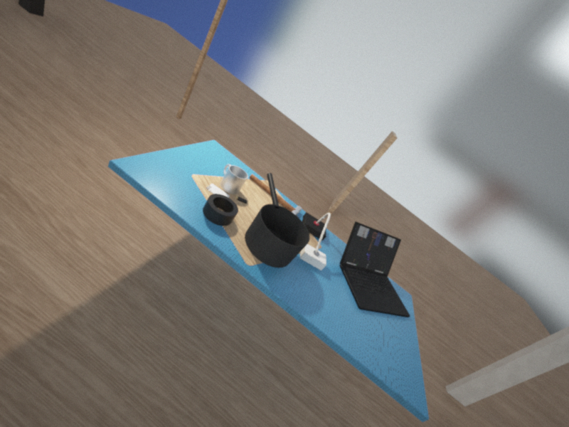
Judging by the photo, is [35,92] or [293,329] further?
[35,92]

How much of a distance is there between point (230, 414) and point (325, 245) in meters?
0.776

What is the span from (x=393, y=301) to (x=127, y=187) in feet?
5.270

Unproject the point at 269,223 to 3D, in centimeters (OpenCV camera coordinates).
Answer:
(-5.6, 4.0, 103.3)

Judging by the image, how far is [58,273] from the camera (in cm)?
109.7

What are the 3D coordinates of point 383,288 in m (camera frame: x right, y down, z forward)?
(0.437, 0.330, 1.182)

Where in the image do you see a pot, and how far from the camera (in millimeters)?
[281,228], 1041 millimeters

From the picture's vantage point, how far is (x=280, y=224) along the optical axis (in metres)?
1.034

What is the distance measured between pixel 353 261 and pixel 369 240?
0.119 metres

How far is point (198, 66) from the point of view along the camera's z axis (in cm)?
243.4

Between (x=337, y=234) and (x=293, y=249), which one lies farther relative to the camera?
(x=337, y=234)

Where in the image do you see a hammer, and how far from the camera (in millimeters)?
[280,199], 1240 millimeters

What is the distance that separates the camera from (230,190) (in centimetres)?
107.4

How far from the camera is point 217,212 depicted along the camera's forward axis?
87.4 centimetres

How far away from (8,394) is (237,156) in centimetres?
233.5

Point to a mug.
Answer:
(232, 181)

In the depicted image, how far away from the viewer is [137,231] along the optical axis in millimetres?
1455

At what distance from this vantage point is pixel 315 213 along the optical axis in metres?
2.848

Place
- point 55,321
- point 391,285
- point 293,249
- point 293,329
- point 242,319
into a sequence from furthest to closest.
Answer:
point 293,329, point 242,319, point 391,285, point 55,321, point 293,249

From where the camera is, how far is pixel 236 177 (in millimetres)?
1042
